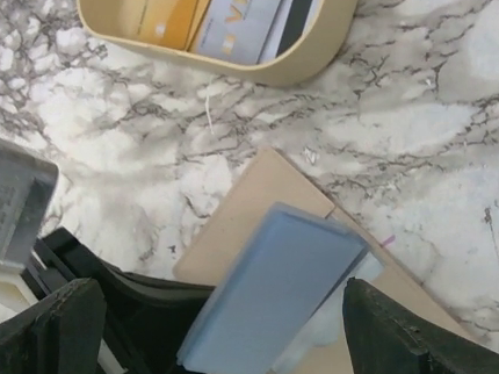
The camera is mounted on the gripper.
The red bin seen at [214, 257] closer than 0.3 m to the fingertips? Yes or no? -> I can't tell, because I don't see any red bin.
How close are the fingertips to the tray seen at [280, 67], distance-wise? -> approximately 0.151 m
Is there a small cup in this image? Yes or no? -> no
